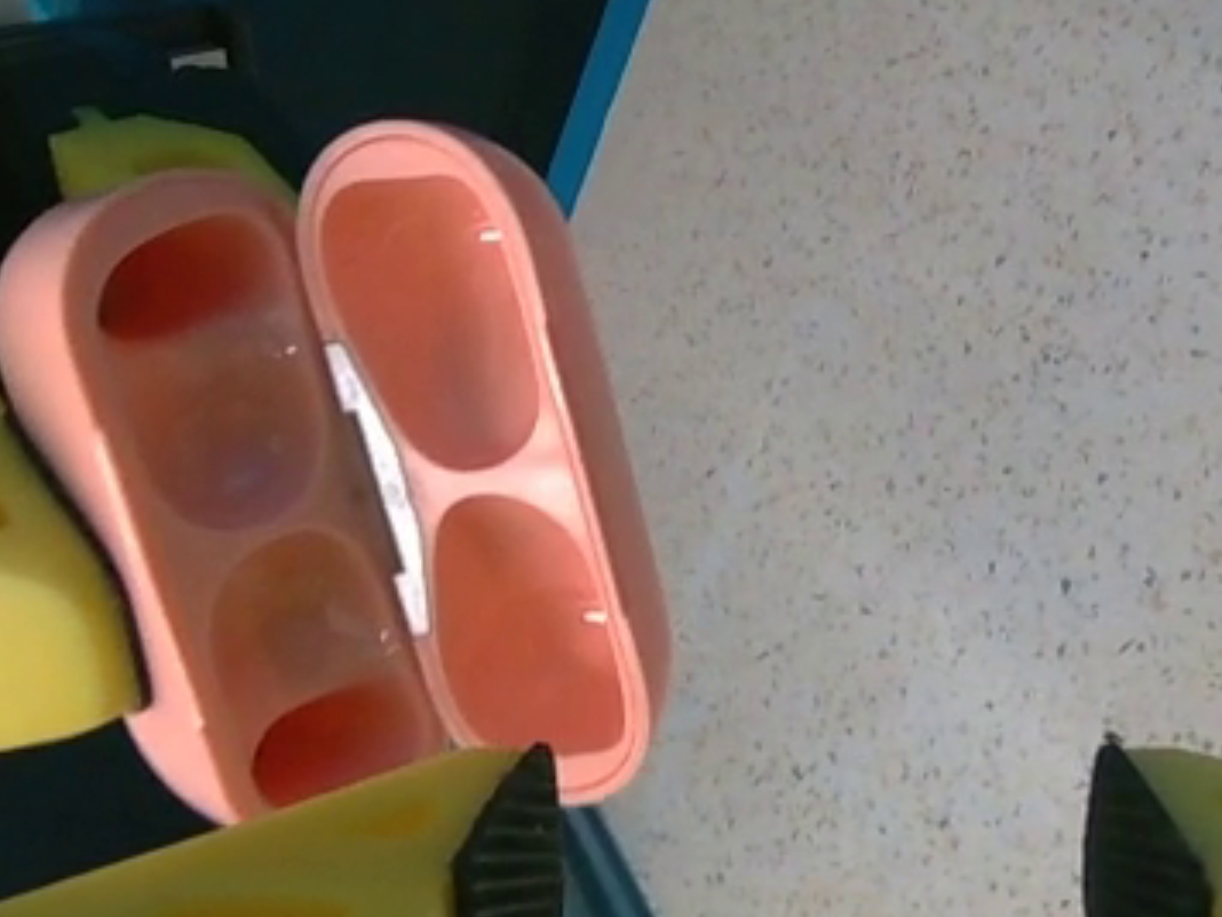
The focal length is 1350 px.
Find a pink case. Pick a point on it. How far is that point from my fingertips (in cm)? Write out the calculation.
Where the fingertips would meet: pixel (821, 812), depth ≈ 9.3 cm
Pink case: pixel (166, 307), depth ≈ 12.0 cm
Forward = object depth − fingertip depth = 12.0 − 9.3 = 2.7 cm
Right of the fingertips ≈ -5.8 cm
Down from the fingertips ≈ -3.5 cm
Total distance = √(forward² + right² + down²) = √(2.7² + (-5.8)² + (-3.5)²) = 7.3 cm
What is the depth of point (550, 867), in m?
0.09
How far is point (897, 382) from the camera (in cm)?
41.3
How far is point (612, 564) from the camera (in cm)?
11.3
